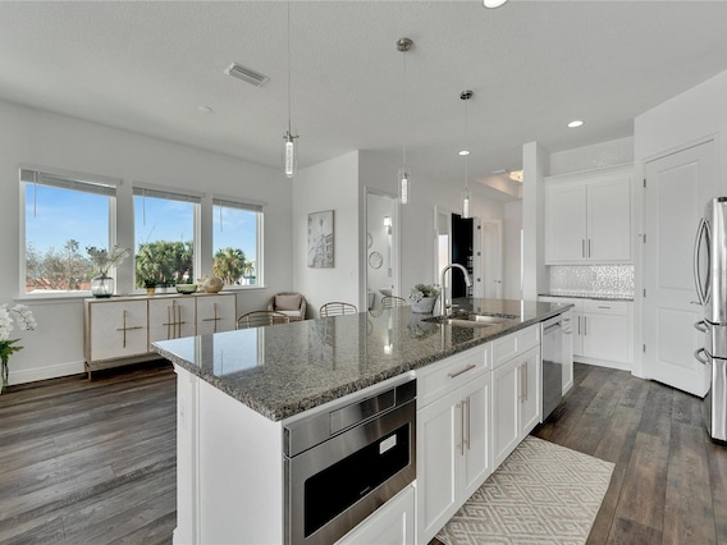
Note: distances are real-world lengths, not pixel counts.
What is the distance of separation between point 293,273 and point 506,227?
5.15 m

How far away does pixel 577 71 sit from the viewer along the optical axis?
2960 millimetres

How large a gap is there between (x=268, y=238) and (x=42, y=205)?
2.72 meters

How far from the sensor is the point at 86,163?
3.77 metres

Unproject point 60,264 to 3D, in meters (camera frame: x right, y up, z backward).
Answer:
(-3.42, 0.10, -3.71)

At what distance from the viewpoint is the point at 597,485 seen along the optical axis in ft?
6.55

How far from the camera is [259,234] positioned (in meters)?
5.44

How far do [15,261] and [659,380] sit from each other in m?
6.85

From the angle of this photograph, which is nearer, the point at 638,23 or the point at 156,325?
the point at 638,23

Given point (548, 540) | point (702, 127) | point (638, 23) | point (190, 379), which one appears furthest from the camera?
point (702, 127)

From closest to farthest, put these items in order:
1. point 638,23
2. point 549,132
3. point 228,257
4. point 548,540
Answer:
point 548,540
point 638,23
point 549,132
point 228,257

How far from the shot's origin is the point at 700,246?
2.81 metres

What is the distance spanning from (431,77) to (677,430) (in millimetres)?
3396

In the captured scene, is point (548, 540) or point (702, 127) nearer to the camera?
point (548, 540)

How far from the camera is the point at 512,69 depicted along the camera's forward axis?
9.55 feet

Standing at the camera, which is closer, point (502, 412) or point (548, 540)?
point (548, 540)

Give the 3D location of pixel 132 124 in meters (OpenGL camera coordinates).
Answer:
(-2.68, 1.72, -3.85)

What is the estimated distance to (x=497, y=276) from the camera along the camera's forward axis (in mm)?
7513

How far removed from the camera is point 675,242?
11.7ft

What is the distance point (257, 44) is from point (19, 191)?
310 cm

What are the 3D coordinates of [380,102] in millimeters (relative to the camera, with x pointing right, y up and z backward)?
(168, 1699, -3427)

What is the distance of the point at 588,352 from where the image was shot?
449 cm

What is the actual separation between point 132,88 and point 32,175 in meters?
1.61
